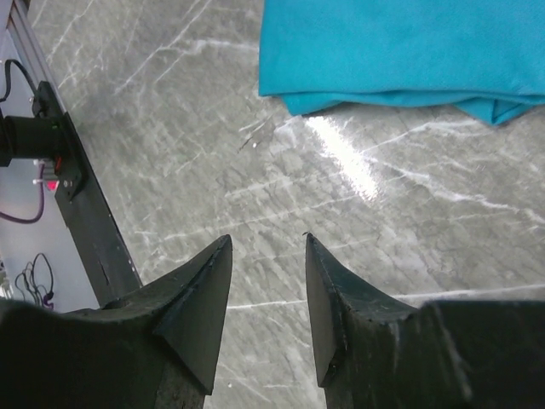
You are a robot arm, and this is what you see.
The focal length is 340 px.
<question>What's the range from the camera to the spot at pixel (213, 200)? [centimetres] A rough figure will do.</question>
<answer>33 centimetres</answer>
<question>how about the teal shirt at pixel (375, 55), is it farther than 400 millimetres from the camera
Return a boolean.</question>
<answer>False</answer>
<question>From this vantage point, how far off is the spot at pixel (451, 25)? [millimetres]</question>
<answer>184 millimetres</answer>
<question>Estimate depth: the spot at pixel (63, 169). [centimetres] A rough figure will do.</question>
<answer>51 centimetres</answer>
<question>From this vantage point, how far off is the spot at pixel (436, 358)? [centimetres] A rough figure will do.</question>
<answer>3 centimetres</answer>
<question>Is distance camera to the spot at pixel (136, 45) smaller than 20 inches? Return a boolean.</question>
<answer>True</answer>
